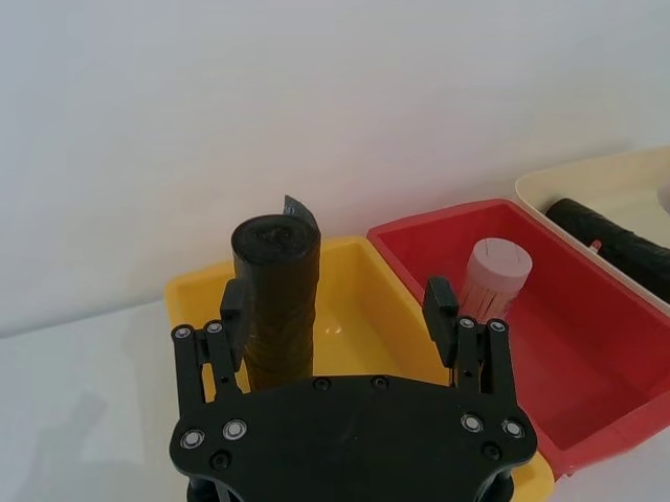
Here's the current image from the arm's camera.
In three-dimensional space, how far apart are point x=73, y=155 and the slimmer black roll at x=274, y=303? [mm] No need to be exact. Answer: approx 212 millimeters
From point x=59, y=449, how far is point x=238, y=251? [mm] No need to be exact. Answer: Roughly 220 millimeters in a straight line.
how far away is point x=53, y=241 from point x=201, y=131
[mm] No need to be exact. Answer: My estimate is 155 millimeters.
